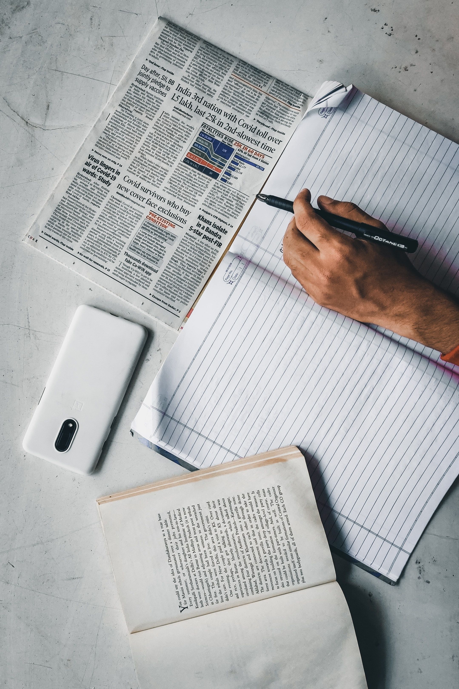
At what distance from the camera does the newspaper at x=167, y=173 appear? roughly 55.2 centimeters
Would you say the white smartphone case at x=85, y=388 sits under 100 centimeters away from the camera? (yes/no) yes
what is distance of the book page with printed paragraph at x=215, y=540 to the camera roughly 52.1 centimeters
